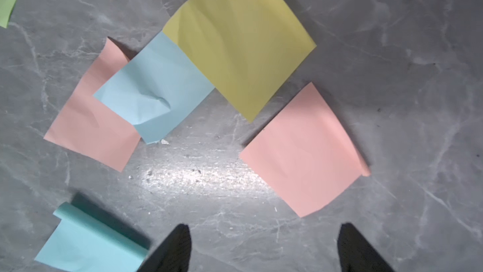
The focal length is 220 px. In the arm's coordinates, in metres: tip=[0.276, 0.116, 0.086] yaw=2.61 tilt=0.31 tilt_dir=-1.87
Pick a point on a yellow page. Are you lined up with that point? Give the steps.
Yellow page: at (239, 35)
Spot straight below the gripper: (266, 162)
Offset right in the image ≈ -0.018 m
Offset up in the image ≈ 0.087 m
Image right, in the arm's axes = (cos(yaw), sin(yaw)) = (cos(2.61), sin(2.61)) = (-0.862, 0.507)
Image up, in the arm's axes = (-sin(yaw), cos(yaw)) = (-0.507, -0.862)
Move = offset right × image right + offset up × image up = -0.018 × (-0.862, 0.507) + 0.087 × (-0.507, -0.862) = (-0.029, -0.084) m
New position = tip + move = (0.276, 0.116) + (-0.029, -0.084) = (0.247, 0.032) m
Length of the move = √((-0.029)² + (-0.084)²) = 0.089 m
Lined up (within 0.02 m)? 0.089 ≥ 0.02, so no
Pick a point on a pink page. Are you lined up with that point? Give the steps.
Pink page: at (305, 153)
Spot straight below the gripper: (266, 162)
Offset right in the image ≈ 0.029 m
Offset up in the image ≈ 0.008 m
Image right, in the arm's axes = (cos(yaw), sin(yaw)) = (cos(2.61), sin(2.61)) = (-0.862, 0.507)
Image up, in the arm's axes = (-sin(yaw), cos(yaw)) = (-0.507, -0.862)
Move = offset right × image right + offset up × image up = 0.029 × (-0.862, 0.507) + 0.008 × (-0.507, -0.862) = (-0.029, 0.008) m
New position = tip + move = (0.276, 0.116) + (-0.029, 0.008) = (0.247, 0.124) m
Length of the move = √((-0.029)² + 0.008²) = 0.030 m
Lined up (within 0.02 m)? 0.030 ≥ 0.02, so no
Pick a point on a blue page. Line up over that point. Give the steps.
Blue page: at (152, 90)
Spot straight below the gripper: (266, 162)
Offset right in the image ≈ -0.080 m
Offset up in the image ≈ 0.051 m
Image right, in the arm's axes = (cos(yaw), sin(yaw)) = (cos(2.61), sin(2.61)) = (-0.862, 0.507)
Image up, in the arm's axes = (-sin(yaw), cos(yaw)) = (-0.507, -0.862)
Move = offset right × image right + offset up × image up = -0.080 × (-0.862, 0.507) + 0.051 × (-0.507, -0.862) = (0.043, -0.085) m
New position = tip + move = (0.276, 0.116) + (0.043, -0.085) = (0.319, 0.031) m
Length of the move = √(0.043² + (-0.085)²) = 0.095 m
Lined up already (within 0.02 m)? 0.095 ≥ 0.02, so no
